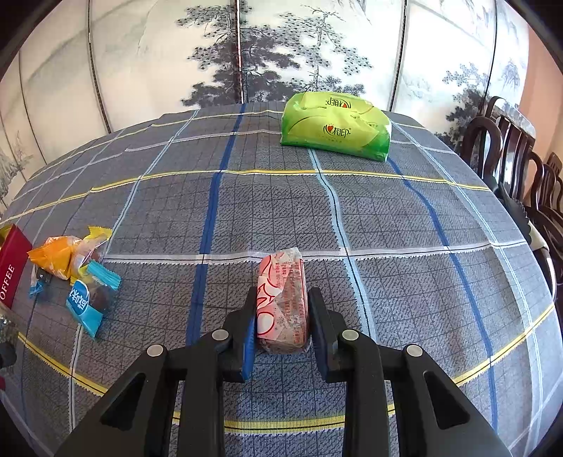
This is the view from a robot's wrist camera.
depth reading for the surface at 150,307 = 121 mm
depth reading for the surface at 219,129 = 303 mm
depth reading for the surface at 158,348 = 65 mm
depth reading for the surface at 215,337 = 75 mm
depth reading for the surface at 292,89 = 509 mm
